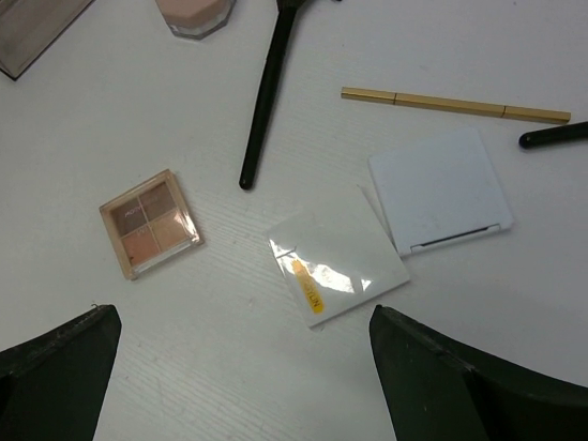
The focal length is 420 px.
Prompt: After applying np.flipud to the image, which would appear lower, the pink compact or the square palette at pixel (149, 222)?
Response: the pink compact

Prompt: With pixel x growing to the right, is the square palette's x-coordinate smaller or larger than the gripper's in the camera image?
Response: smaller

